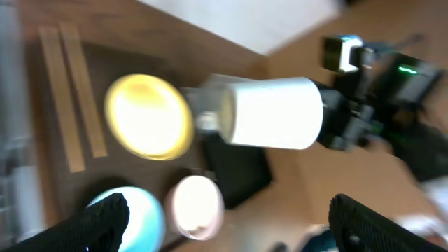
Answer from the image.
Input: To place the light blue bowl near x=143, y=234 at the horizontal centre of the image, should we move it left or right?
(A) left (B) right
Output: B
Input: What vertical direction in the picture is the light blue bowl near x=143, y=234 from the round yellow plate near x=148, y=113, up or down?
(A) up (B) down
Output: B
Input: Horizontally, is the round yellow plate near x=148, y=113 to the left or right of the gripper in the frame?
(A) right (B) left
Output: B
